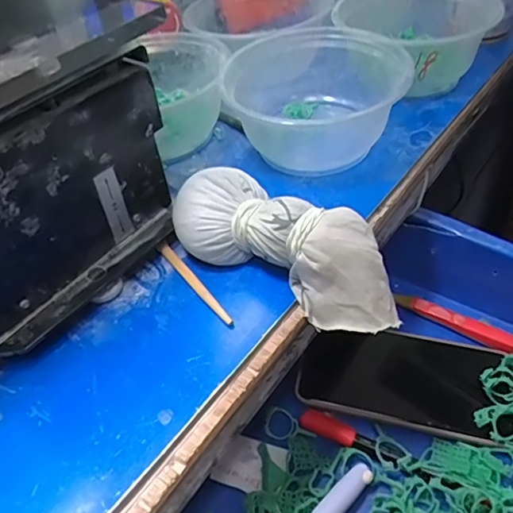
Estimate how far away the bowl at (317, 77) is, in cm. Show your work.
Edges: (220, 85), (411, 85)
True span ≈ 14.5 cm
Span in pixels = 411 - 220 = 191 px
Focal length ≈ 520 px
Depth = focal length · true span / span in pixels = 520 · 14.5 / 191 = 39.5 cm
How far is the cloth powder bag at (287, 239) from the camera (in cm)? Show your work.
Edges: (179, 190), (401, 322)
True span ≈ 15.1 cm
Span in pixels = √((401 - 179)² + (322 - 190)²) = 258 px
Depth = focal length · true span / span in pixels = 520 · 15.1 / 258 = 30.4 cm
